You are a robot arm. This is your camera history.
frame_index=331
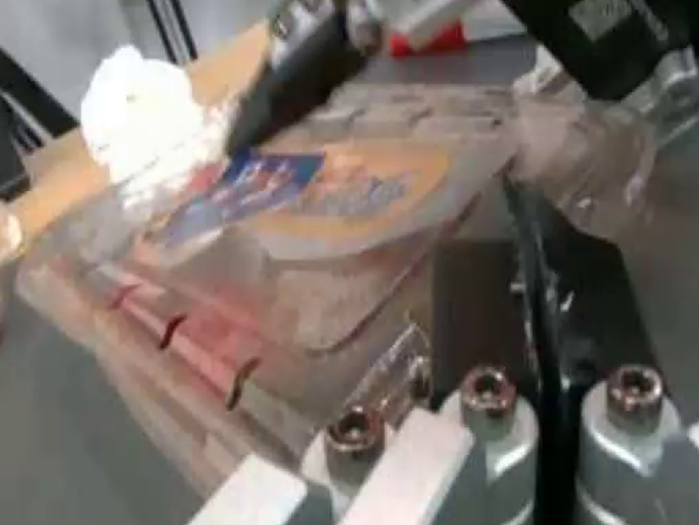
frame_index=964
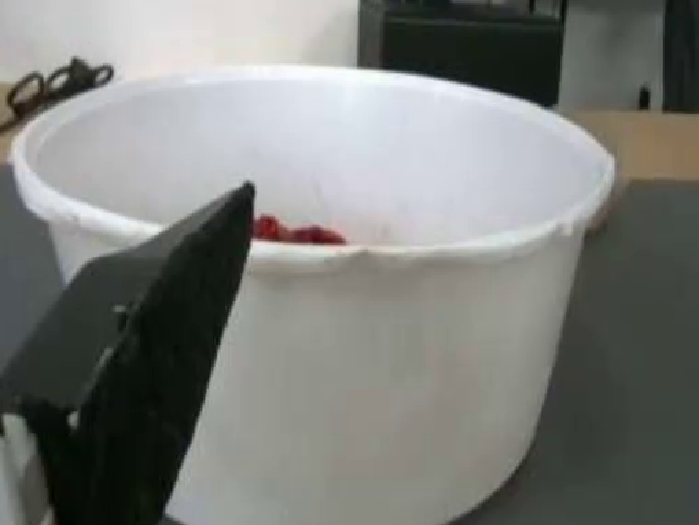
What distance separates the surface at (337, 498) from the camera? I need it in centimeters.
21.5
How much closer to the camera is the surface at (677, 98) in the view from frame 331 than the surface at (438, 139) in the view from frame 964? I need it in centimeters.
23.7
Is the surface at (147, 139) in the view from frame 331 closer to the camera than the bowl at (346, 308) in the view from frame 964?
no
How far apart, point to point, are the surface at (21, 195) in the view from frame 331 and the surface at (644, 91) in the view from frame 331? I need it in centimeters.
48.1
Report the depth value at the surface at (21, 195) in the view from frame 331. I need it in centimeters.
51.2
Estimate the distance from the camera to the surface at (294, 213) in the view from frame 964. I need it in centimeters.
37.3
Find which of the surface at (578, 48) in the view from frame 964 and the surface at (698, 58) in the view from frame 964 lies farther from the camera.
surface at (578, 48) in the view from frame 964
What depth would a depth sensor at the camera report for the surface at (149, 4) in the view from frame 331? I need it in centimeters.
267.5
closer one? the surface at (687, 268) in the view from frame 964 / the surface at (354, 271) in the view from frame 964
surface at (354, 271) in the view from frame 964
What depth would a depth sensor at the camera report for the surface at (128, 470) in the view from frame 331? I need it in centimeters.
19.7
